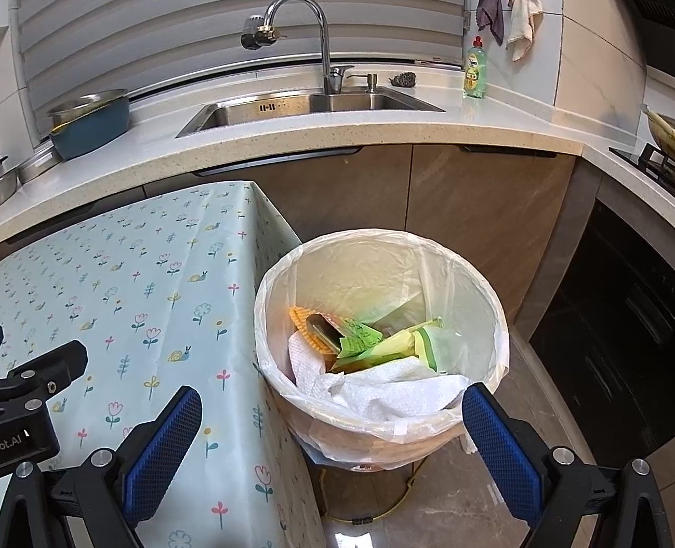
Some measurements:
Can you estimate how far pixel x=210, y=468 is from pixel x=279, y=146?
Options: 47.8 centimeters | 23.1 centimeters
47.8 centimeters
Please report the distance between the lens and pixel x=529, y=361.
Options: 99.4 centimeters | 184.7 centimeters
99.4 centimeters
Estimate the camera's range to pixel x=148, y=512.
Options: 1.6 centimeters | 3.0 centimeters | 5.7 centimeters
5.7 centimeters
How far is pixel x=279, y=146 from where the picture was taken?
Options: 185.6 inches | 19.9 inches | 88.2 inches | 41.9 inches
19.9 inches
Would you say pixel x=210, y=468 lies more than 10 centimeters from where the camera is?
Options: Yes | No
Yes
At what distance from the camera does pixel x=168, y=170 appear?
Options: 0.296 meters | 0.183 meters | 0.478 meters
0.478 meters
